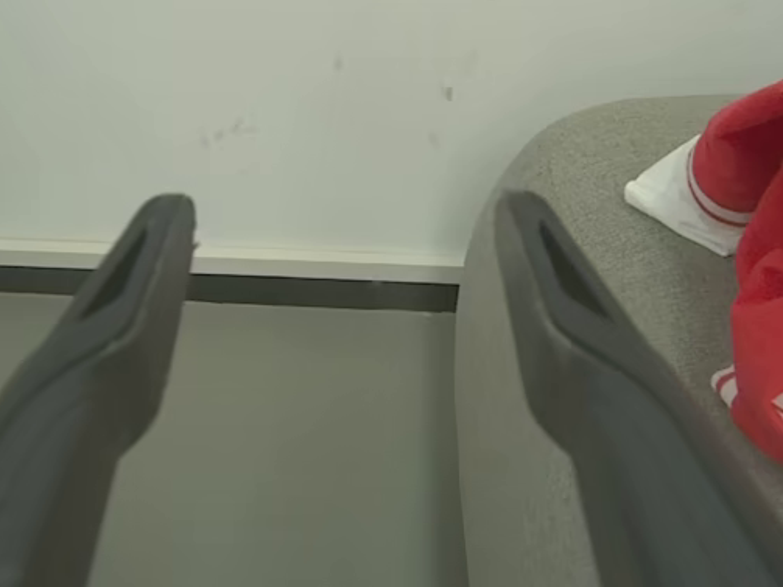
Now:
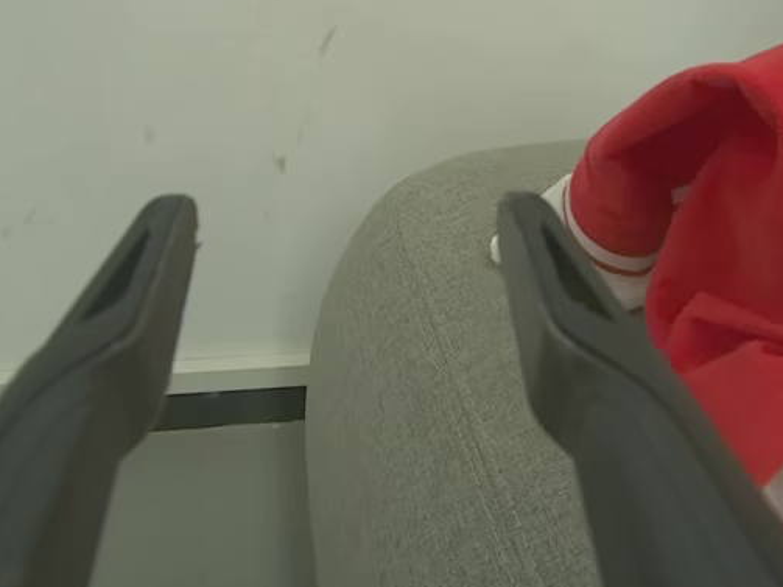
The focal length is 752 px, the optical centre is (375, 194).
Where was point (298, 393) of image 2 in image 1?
[451, 290]
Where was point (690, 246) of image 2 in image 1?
[775, 213]
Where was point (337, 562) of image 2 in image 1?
[479, 422]
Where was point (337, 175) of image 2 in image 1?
[497, 106]
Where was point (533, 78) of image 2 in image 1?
[689, 27]
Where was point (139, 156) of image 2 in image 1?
[330, 82]
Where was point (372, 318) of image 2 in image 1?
hidden
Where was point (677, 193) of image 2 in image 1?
[778, 168]
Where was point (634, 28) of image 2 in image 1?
out of view
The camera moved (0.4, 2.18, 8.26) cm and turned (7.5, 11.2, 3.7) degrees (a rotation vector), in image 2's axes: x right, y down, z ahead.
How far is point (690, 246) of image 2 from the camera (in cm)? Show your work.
Same point in image 1: (775, 213)
Lens distortion: small
Corrected for the turn = (775, 213) rotated by (-7.5, -11.2, -3.7) degrees = (608, 288)
Parallax in x = 608 − 690 = -82 px
Pixels from centre = 608 − 375 = 233 px
Depth = (focal length × move right − pixels from centre × move ahead) / parallax = (752 × 0.4 − 233 × 8.26) / (-82) = (300.8 − 1924.58) / (-82) = -1623.78 / (-82) = 19.8 cm
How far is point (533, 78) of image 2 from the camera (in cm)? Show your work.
Same point in image 1: (689, 27)
Lens distortion: small
Corrected for the turn = (689, 27) rotated by (-7.5, -11.2, -3.7) degrees = (516, 121)
Parallax in y = 121 − 78 = 43 px
Pixels from centre = 121 − 194 = -73 px
Depth = (focal length × move down − pixels from centre × move ahead) / parallax = (752 × 2.18 − (-73) × 8.26) / 43 = (1639.36 − (-602.98)) / 43 = 2242.34 / 43 = 52.1 cm
